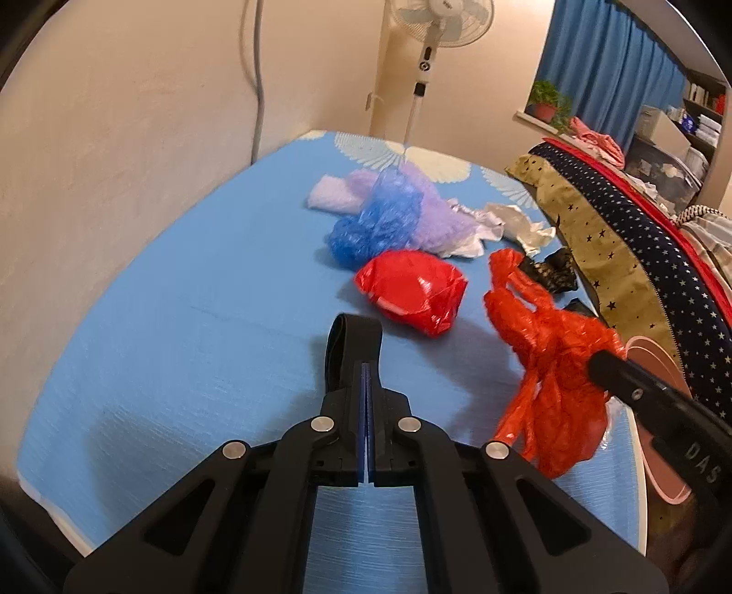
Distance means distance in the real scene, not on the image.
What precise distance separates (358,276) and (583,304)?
0.822ft

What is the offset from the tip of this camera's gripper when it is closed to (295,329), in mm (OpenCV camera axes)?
(-46, -15, 48)

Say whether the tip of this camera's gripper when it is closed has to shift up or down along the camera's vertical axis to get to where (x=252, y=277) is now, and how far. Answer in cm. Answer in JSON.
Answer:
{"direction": "up", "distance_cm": 5.1}

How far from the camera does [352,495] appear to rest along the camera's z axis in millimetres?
114

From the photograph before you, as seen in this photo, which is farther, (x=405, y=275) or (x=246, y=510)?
(x=405, y=275)

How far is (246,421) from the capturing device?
5.13 inches

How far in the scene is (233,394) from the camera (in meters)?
0.139

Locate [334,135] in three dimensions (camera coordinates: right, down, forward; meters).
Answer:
(-0.064, -0.328, 0.495)

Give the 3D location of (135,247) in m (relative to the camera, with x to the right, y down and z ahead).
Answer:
(-0.197, -0.044, 0.178)

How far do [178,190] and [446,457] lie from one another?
11.43 inches

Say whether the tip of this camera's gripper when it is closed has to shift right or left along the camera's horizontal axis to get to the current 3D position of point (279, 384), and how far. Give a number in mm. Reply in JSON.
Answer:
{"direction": "left", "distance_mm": 49}

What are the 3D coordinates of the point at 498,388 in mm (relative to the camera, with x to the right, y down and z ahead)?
(91, 62, 172)

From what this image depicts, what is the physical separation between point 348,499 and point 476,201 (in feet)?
1.338

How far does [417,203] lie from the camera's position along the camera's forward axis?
0.250 m

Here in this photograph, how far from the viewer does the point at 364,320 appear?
0.150 metres

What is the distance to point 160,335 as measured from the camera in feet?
0.489

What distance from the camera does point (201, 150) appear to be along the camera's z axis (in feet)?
0.733

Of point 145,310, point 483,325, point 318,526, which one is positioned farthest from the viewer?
point 483,325

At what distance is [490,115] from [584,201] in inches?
36.94

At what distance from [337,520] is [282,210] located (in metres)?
0.267

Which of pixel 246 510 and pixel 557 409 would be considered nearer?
pixel 246 510

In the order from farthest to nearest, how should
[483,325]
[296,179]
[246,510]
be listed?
1. [296,179]
2. [483,325]
3. [246,510]

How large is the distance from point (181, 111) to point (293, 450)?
0.895ft

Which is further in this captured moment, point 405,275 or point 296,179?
point 296,179

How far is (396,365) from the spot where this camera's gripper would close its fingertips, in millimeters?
48

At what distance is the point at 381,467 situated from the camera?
2.59 inches

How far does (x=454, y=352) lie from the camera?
18.9 cm
